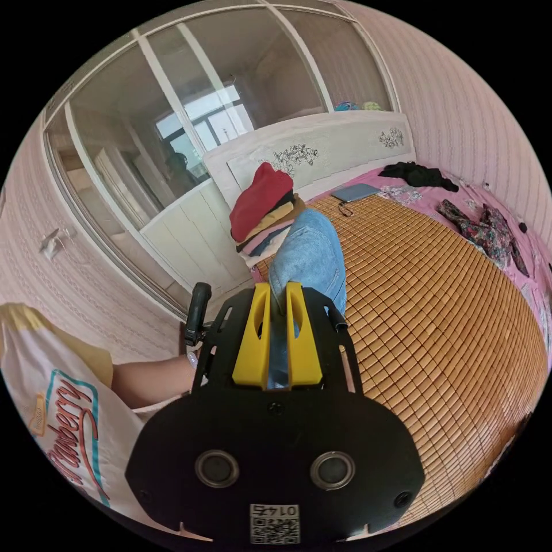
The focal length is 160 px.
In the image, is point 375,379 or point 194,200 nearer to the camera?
point 375,379

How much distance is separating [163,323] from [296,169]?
1.612 meters

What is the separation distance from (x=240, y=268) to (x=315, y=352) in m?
1.420

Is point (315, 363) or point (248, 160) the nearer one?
point (315, 363)

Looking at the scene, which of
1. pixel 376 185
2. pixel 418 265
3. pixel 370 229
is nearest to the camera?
pixel 418 265

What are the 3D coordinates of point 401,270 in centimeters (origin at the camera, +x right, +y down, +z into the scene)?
(41.3, -3.7, 44.2)

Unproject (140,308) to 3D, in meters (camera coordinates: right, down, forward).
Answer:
(-1.153, 0.225, 1.044)

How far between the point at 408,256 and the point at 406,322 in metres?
0.268

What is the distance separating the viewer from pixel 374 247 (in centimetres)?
54.7

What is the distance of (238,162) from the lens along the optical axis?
0.761 metres

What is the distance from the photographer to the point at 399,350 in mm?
305

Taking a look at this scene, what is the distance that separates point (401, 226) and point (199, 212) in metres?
1.214

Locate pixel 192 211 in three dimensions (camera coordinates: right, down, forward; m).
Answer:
(-0.595, -0.491, 0.979)

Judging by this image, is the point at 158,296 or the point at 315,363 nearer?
the point at 315,363

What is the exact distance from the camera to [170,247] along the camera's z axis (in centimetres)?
107.0

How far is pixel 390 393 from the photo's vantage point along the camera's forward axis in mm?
252

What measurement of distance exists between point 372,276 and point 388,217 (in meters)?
0.417

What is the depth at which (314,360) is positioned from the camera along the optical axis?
6.4cm

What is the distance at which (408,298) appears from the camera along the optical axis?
0.375m

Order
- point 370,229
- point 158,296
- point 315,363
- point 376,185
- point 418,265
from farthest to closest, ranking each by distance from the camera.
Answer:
1. point 158,296
2. point 376,185
3. point 370,229
4. point 418,265
5. point 315,363

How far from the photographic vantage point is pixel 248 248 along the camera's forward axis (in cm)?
72.9

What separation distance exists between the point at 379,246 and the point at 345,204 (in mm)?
422

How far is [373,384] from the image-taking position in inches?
11.10
